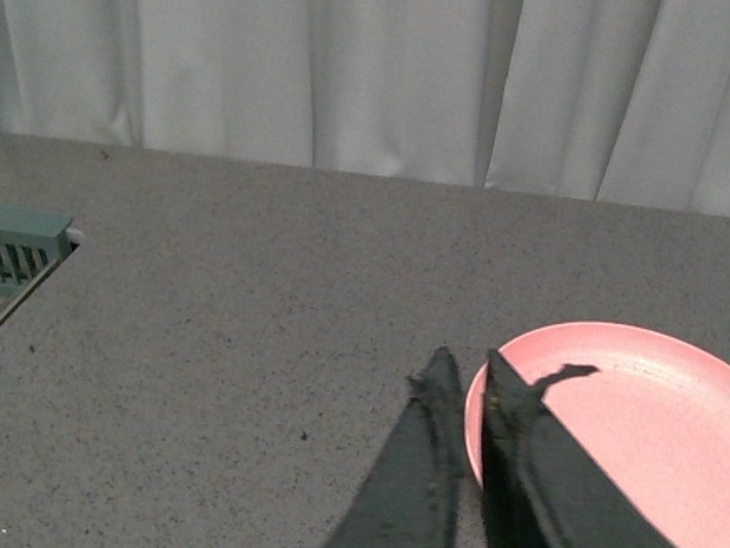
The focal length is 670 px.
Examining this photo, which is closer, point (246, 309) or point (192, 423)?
point (192, 423)

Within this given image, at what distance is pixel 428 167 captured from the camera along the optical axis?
754 mm

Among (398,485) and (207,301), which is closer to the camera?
(398,485)

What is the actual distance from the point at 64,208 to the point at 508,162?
47.1 centimetres

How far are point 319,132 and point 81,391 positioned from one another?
40.3 cm

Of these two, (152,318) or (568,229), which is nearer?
(152,318)

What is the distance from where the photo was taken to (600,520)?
6.8 cm

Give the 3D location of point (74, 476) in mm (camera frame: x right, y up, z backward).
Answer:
(-182, -127, -431)

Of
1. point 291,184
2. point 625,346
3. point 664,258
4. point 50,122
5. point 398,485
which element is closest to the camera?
point 398,485

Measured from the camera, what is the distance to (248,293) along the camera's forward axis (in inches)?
23.09

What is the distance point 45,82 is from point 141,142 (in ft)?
0.403

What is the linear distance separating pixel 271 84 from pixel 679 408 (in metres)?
0.522

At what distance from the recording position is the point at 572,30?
63.2 centimetres

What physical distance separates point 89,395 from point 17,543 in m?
0.116

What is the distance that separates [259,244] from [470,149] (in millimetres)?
257

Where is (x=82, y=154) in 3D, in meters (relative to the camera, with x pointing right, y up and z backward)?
(-0.330, 0.140, -0.791)

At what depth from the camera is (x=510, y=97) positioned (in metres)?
0.676

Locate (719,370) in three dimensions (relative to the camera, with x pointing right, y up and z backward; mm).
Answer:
(262, -71, -481)

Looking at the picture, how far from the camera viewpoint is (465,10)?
2.110 ft

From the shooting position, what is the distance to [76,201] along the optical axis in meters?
0.707

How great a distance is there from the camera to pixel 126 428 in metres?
0.462

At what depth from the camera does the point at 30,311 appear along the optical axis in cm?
56.1

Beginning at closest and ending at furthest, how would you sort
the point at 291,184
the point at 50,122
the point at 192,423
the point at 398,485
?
the point at 398,485, the point at 192,423, the point at 291,184, the point at 50,122
